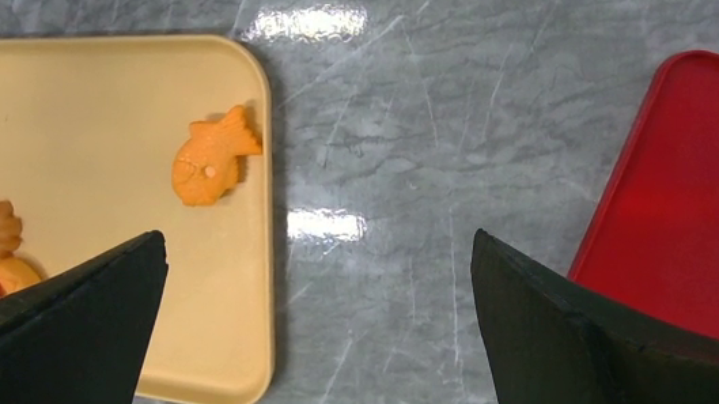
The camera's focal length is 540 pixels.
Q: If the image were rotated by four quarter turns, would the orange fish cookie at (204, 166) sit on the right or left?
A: left
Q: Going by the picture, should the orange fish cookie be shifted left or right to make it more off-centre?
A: left
